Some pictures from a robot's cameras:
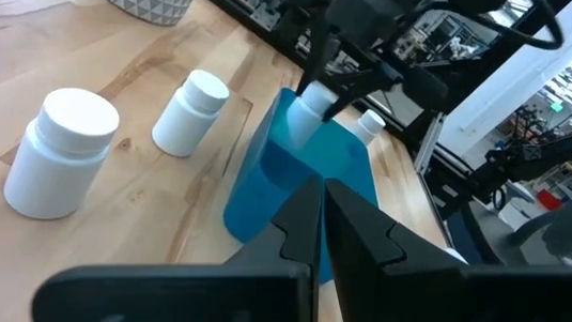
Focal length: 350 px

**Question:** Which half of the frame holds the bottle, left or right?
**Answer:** Left.

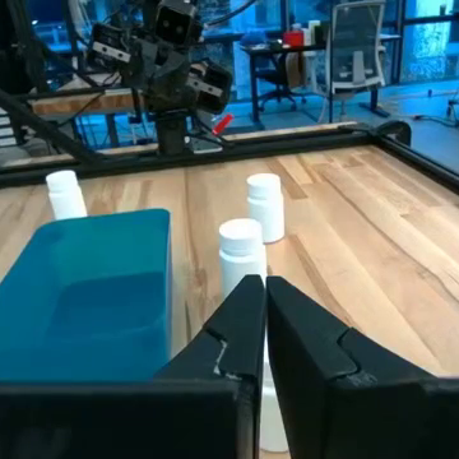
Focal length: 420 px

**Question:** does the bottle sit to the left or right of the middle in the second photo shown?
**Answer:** Left.

